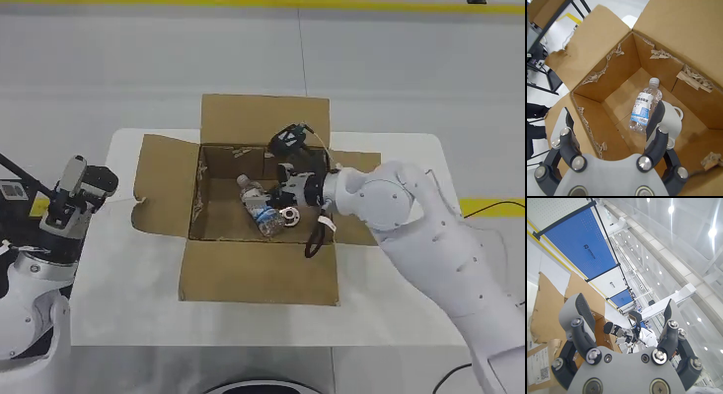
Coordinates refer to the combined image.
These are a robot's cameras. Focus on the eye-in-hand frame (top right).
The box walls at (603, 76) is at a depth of 11.0 inches.
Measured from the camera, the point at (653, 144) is 2.7 inches away.
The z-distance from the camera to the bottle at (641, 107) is 11.6 inches.
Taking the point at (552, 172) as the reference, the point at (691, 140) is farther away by 8.2 inches.
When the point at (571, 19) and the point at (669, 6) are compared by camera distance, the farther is the point at (571, 19).
